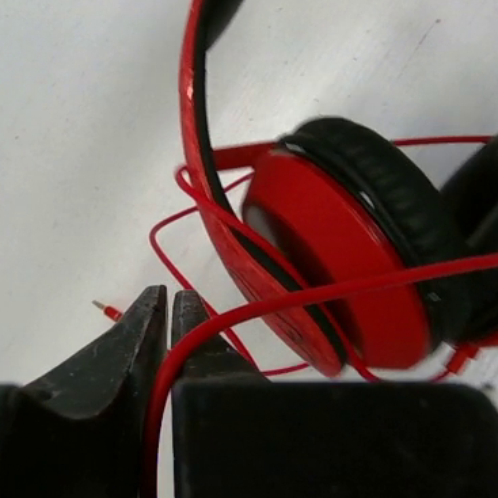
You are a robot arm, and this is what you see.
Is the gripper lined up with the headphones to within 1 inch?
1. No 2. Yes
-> 1. No
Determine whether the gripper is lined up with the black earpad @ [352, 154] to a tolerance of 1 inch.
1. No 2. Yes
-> 1. No
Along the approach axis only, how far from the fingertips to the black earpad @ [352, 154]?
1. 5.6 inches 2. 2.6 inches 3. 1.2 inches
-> 3. 1.2 inches
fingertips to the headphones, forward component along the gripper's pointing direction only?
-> 0.7 inches
